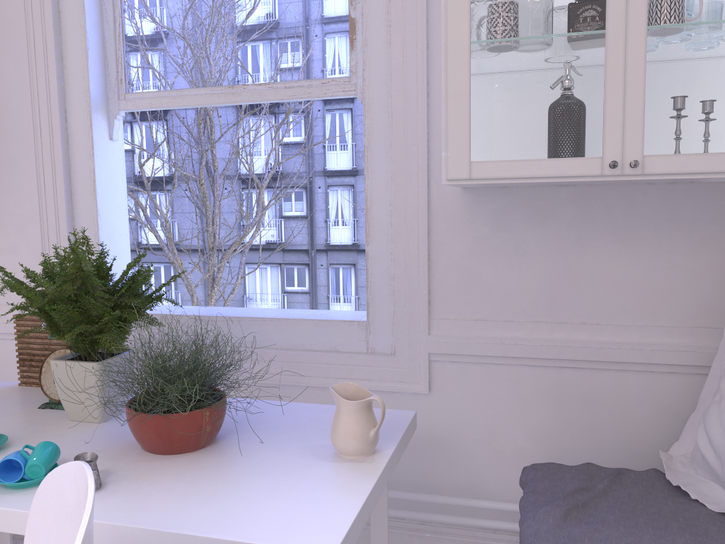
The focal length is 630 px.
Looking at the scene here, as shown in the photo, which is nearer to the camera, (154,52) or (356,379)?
(356,379)

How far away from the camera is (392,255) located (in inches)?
80.0

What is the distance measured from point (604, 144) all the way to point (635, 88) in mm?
134

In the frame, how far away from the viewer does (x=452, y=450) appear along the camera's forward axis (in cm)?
201

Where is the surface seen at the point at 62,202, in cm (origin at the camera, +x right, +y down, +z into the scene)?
(-110, -26, 231)

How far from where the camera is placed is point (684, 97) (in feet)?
4.51

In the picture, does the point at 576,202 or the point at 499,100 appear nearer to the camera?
the point at 499,100

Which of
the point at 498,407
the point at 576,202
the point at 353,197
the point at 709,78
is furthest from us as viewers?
the point at 353,197

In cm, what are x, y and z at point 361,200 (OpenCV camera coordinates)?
(-1, -62, 545)

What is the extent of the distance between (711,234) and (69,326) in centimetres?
175

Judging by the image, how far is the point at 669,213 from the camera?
5.80ft

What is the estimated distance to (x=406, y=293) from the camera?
1994 millimetres

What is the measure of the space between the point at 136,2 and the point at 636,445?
227cm

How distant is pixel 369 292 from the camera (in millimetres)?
2067

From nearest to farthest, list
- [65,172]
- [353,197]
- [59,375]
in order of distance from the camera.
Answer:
[59,375], [65,172], [353,197]

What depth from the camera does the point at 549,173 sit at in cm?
147

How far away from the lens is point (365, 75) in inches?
78.5

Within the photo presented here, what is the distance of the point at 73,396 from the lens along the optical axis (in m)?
1.67

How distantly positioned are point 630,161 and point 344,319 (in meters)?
1.04

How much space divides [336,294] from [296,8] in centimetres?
363

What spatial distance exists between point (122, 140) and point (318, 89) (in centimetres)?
85

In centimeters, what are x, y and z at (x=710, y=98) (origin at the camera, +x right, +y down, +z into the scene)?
(76, -38, 136)
